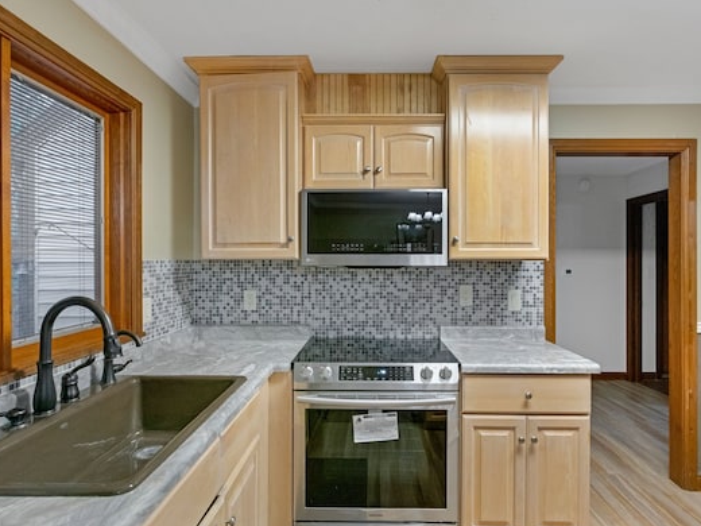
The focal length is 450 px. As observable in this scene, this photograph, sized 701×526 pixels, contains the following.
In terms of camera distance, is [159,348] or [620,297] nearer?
[159,348]

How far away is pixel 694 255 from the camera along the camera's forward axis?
2.47 m

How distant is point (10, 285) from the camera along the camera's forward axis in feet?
4.50

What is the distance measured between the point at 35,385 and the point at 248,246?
1.09 metres

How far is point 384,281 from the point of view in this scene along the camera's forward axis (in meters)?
2.57

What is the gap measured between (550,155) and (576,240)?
258 cm

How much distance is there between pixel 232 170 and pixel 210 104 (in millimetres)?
350

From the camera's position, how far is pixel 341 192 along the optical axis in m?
2.23

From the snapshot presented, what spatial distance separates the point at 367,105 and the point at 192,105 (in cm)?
101

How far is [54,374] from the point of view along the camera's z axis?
1.54m

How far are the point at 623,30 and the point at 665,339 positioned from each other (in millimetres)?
3831

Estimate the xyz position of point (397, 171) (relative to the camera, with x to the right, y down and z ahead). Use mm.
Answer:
(240, -466, 2283)

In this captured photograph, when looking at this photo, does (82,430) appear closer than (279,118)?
Yes

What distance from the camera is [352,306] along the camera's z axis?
2.57 m

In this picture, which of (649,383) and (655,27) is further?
(649,383)

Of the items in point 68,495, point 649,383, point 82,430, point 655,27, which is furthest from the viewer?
point 649,383

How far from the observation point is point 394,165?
7.50ft

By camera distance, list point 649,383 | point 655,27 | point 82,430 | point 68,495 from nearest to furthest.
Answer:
1. point 68,495
2. point 82,430
3. point 655,27
4. point 649,383

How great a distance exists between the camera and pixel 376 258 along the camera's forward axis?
2223mm

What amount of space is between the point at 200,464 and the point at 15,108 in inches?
50.2

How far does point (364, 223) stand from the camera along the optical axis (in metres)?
2.23

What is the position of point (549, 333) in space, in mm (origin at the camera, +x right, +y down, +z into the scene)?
(1162, 413, 2560)

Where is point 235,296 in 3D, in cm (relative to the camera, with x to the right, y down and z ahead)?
(-66, 19, 262)
